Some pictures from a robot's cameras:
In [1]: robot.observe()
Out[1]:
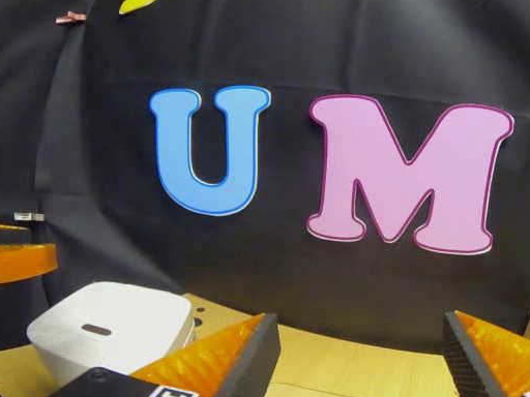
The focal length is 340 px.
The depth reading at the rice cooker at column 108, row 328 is 465 millimeters.
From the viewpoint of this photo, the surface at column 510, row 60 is 398 millimeters away.
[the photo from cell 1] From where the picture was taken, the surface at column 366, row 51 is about 506 millimeters away.
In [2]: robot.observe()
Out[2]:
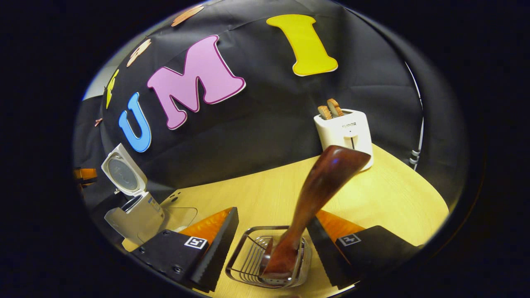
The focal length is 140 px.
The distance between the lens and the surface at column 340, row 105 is 383 millimeters.
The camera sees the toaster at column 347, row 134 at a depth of 242 millimeters.
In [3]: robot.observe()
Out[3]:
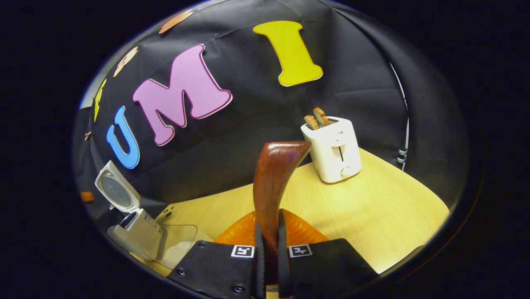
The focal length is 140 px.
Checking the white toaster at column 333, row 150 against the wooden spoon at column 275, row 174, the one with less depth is the wooden spoon.
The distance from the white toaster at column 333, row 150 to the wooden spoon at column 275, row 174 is 244 millimeters.
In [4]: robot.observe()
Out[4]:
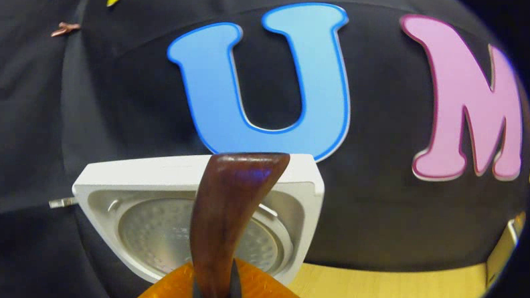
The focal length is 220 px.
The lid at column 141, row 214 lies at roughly 149 millimeters from the camera.
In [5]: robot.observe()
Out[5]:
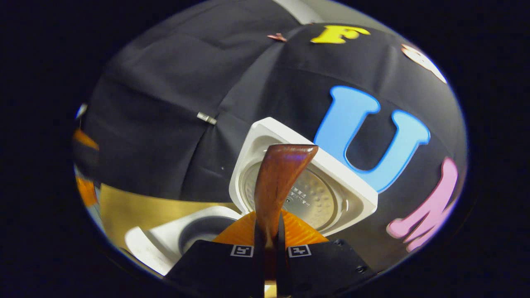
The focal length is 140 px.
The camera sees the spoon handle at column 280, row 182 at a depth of 84 millimeters.
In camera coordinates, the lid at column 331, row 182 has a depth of 137 millimeters.
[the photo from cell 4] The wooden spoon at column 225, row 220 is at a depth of 78 millimeters.
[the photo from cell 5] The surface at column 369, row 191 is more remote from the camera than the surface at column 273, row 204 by 31 millimeters.
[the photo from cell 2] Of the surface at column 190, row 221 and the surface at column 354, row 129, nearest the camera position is the surface at column 354, row 129.
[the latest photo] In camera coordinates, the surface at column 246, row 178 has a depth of 214 millimeters.
